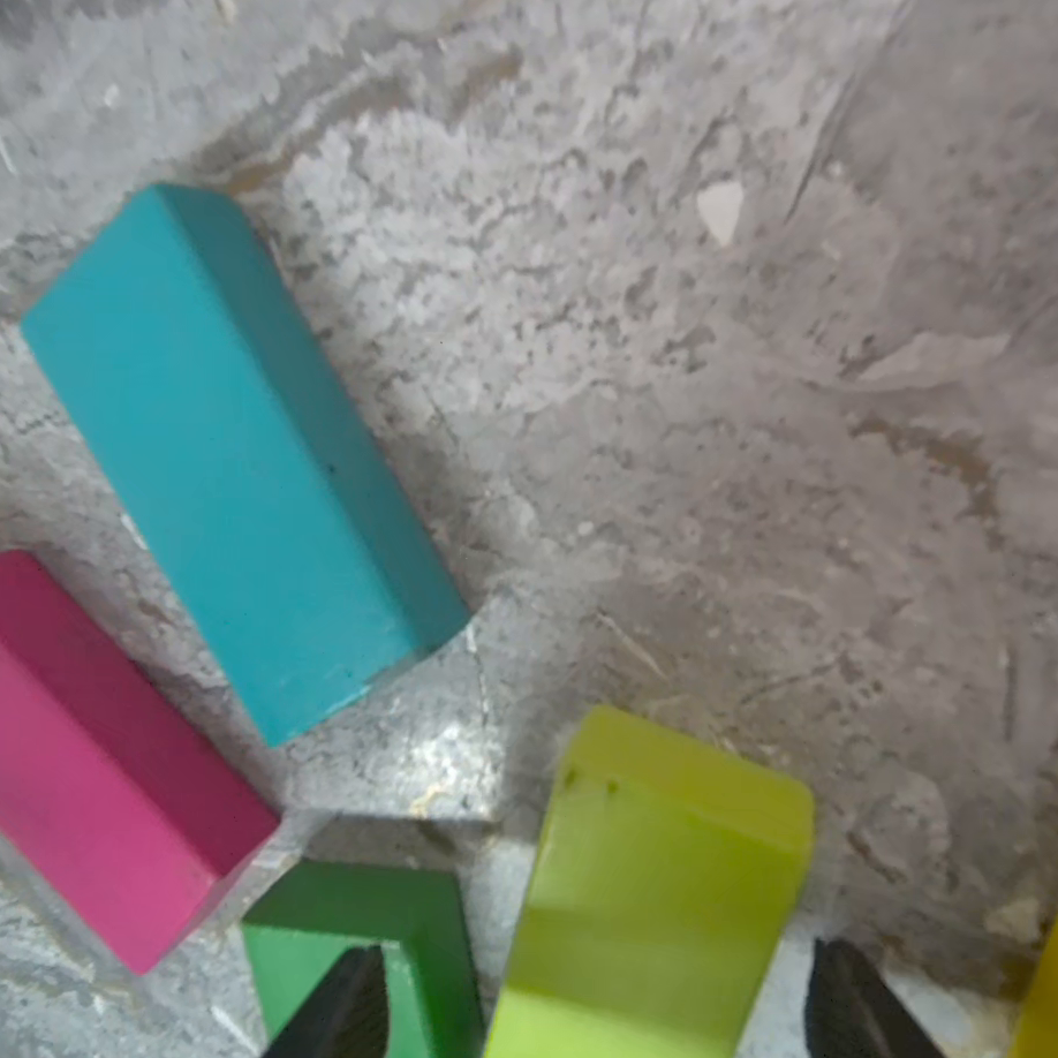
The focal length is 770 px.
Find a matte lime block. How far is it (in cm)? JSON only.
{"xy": [674, 833], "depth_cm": 8.7}
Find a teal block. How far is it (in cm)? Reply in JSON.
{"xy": [167, 334], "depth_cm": 9.2}
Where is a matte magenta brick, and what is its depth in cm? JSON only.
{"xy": [14, 689], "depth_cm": 11.5}
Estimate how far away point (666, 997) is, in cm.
9.2
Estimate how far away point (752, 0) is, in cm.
8.1
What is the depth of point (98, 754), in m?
0.11
